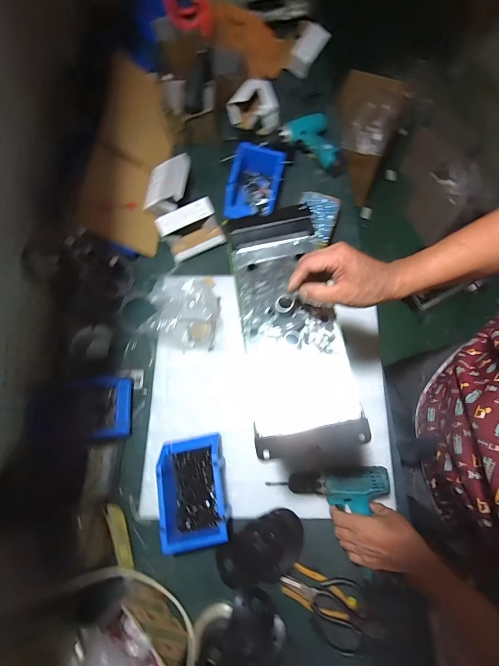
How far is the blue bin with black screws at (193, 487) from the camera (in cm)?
59.4
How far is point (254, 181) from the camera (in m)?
0.75
